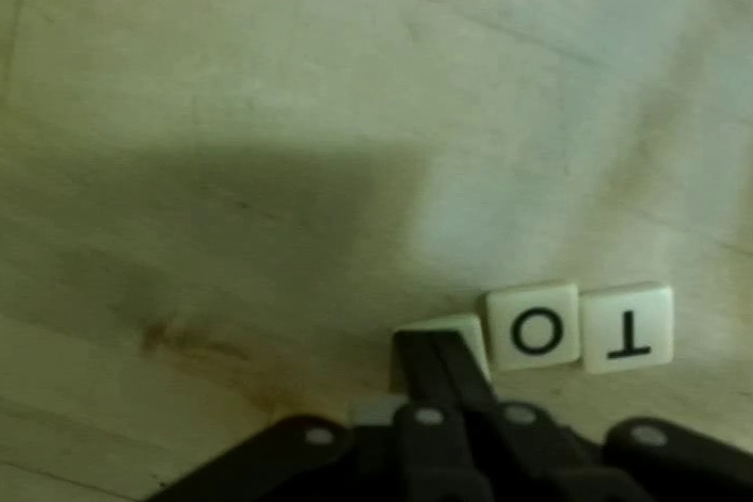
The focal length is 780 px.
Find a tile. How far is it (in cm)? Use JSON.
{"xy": [629, 310], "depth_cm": 16.7}
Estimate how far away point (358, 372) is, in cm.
18.0
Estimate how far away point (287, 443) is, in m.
0.117
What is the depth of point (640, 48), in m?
0.144
